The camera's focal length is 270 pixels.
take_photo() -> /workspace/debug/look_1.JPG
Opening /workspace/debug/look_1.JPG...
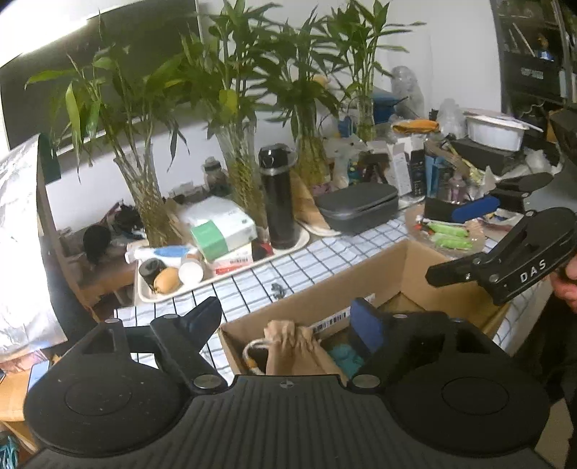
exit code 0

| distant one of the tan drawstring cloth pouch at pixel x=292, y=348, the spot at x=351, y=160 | the spot at x=351, y=160 |
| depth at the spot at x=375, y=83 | 51 inches |
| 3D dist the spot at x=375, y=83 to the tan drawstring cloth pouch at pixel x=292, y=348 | 60 inches |
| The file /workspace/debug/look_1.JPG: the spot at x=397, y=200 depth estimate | 26 inches |
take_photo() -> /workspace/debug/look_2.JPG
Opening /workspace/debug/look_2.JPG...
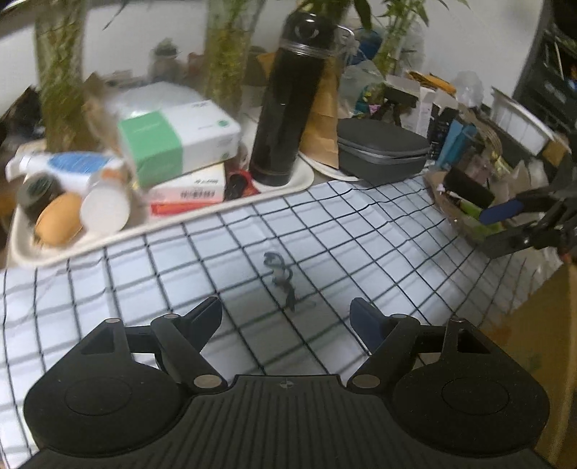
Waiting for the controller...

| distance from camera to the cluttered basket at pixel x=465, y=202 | 17 inches |
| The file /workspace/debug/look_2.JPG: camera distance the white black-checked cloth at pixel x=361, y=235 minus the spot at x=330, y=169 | -4 inches |
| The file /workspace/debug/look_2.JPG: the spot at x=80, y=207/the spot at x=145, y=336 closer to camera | the spot at x=145, y=336 |
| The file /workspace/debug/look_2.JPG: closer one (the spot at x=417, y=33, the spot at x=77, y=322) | the spot at x=77, y=322 |
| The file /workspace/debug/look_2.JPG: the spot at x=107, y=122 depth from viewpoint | 11 inches |
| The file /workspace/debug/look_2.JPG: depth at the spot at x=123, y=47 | 21 inches |
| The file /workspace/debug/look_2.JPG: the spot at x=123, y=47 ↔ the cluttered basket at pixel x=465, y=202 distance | 39 inches |
